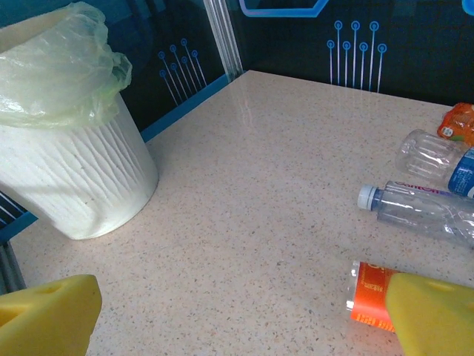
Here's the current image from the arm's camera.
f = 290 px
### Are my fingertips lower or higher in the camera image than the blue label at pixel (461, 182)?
Lower.

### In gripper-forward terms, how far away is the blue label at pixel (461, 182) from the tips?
24.6 cm.

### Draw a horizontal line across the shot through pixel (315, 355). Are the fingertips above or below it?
Above.

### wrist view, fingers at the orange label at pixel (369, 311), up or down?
Down.

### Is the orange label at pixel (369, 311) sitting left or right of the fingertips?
Right.

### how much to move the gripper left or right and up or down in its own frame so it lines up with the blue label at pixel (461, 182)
27.0 cm right and 8.3 cm down.

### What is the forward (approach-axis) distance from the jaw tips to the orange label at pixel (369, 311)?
11.8 cm.

